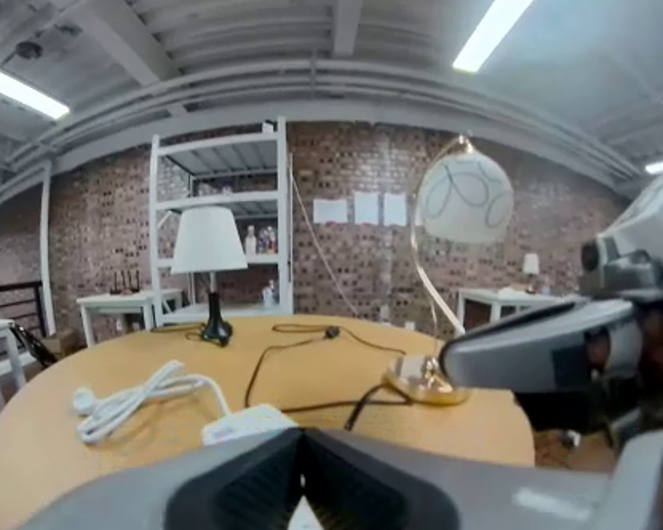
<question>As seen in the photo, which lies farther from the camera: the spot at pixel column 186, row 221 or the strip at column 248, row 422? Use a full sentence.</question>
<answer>Given the spot at pixel column 186, row 221 and the strip at column 248, row 422, the farther one from the lens is the spot at pixel column 186, row 221.</answer>
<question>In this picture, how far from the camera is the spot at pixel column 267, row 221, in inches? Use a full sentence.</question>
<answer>Looking through the camera, the spot at pixel column 267, row 221 is about 75.4 in away.</answer>
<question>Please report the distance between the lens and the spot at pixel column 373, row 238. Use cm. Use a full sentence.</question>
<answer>From where the picture was taken, the spot at pixel column 373, row 238 is about 204.2 cm away.</answer>
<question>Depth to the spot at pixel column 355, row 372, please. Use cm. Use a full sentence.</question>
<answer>From where the picture was taken, the spot at pixel column 355, row 372 is about 40.7 cm away.</answer>
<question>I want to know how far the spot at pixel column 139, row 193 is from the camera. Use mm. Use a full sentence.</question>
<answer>Along the camera's viewing axis, the spot at pixel column 139, row 193 is 1765 mm out.</answer>
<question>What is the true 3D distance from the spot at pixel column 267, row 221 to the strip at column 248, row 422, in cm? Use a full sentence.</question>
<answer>In the real scene, the spot at pixel column 267, row 221 and the strip at column 248, row 422 are separated by 184.7 cm, point to point.</answer>
